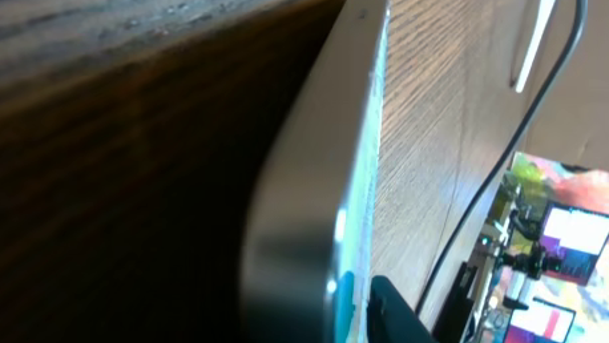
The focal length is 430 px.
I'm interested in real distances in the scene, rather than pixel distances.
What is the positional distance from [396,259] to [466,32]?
10.1cm

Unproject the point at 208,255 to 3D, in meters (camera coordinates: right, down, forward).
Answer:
(-0.015, 0.013, 0.070)

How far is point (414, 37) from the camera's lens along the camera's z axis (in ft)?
0.396

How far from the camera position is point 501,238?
198.2 cm

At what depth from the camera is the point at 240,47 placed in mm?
61

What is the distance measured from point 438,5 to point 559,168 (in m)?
2.407

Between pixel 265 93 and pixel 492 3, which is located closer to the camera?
pixel 265 93

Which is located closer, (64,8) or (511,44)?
(64,8)

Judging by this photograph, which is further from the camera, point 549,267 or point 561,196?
point 561,196

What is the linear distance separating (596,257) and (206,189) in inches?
105.38

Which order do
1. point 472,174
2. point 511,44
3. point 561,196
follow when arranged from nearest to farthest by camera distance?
point 511,44 → point 472,174 → point 561,196

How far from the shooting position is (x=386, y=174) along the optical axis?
13.7cm

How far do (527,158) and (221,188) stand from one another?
97.23 inches

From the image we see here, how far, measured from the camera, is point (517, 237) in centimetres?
207.0

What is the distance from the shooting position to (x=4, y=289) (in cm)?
4.4

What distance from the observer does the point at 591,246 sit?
2184 millimetres

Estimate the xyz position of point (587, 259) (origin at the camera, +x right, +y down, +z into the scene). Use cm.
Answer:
(151.1, 47.4, 222.6)

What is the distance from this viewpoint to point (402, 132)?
0.453 feet

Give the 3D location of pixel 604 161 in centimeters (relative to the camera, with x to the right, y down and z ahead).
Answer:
(53.4, -1.7, 72.9)

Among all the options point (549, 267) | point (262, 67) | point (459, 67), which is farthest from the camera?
point (549, 267)

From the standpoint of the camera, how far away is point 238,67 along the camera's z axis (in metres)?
0.062

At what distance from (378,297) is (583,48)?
29.60 inches
